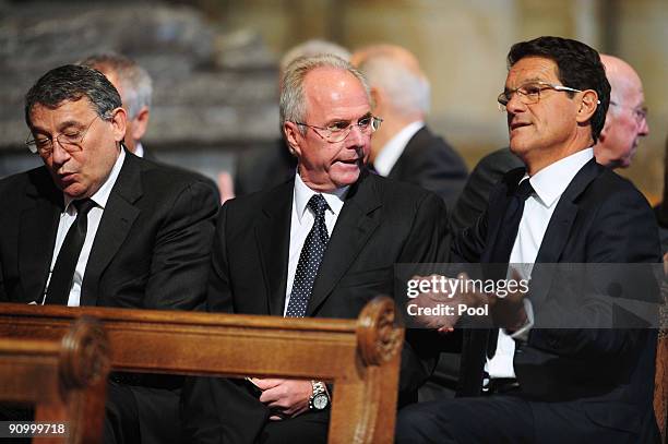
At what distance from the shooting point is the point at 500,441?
681 centimetres

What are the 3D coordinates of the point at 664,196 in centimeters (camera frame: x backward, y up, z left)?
(-935, 10, -133)

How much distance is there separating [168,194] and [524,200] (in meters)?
1.49

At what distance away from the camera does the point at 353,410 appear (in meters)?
6.06

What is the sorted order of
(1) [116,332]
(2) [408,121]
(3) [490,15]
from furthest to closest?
(3) [490,15]
(2) [408,121]
(1) [116,332]

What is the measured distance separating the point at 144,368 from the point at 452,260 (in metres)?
1.81

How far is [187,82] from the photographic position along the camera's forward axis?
15279mm

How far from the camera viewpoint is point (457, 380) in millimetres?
8175

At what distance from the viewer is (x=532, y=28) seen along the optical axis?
16203 mm

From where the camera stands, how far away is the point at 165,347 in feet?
21.1

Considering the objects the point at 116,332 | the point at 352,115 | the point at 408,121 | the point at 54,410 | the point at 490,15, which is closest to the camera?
the point at 54,410

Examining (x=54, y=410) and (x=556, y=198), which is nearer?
(x=54, y=410)

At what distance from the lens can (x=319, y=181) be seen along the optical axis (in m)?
8.04

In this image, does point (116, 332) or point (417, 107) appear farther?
point (417, 107)

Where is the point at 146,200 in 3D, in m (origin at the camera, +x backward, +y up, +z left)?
(-8.31, 0.08, 0.67)

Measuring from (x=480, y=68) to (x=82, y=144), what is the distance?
8.36 m

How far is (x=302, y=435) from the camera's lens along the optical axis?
742 cm

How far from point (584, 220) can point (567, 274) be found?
0.66 ft

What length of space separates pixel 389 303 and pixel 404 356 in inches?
52.3

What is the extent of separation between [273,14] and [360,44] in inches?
28.0

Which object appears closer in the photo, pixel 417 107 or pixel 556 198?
pixel 556 198

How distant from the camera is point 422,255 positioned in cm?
779

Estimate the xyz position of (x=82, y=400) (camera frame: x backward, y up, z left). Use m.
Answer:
(-5.40, -0.42, 0.58)
